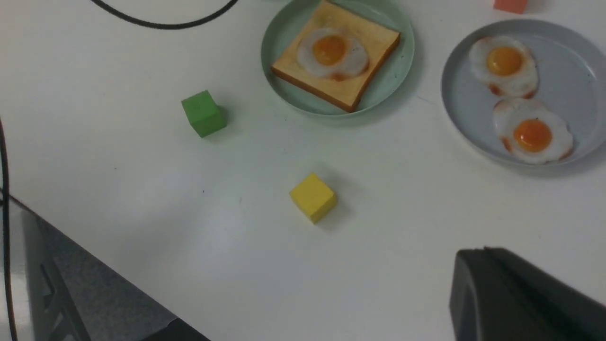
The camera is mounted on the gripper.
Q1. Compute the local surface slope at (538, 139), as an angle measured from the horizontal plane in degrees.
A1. approximately 7 degrees

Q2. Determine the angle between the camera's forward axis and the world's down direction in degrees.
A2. approximately 24 degrees

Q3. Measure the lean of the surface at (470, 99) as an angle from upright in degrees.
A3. approximately 89 degrees

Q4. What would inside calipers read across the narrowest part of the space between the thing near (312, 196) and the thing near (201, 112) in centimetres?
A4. approximately 13.1 cm

